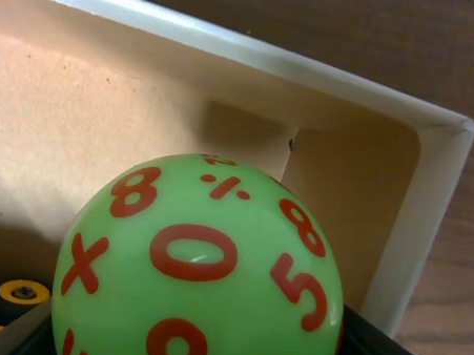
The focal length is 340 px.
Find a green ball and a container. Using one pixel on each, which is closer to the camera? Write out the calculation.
Green ball: pixel (197, 285), depth ≈ 6.1 cm
Container: pixel (28, 94), depth ≈ 16.3 cm
Depths: 6.1 < 16.3
Closer to the camera: green ball
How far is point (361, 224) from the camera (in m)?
0.098
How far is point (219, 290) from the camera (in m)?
0.061
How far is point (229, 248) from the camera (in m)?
0.063
